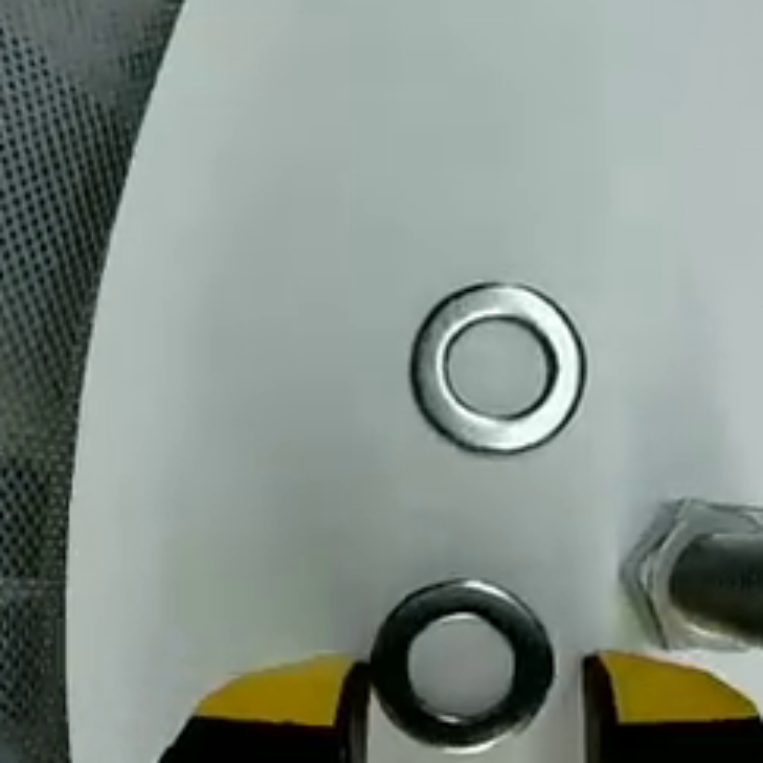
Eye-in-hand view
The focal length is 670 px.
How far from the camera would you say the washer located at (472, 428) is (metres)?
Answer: I'd estimate 0.135 metres.
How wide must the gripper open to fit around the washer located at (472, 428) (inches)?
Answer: 1.4 inches, roughly.
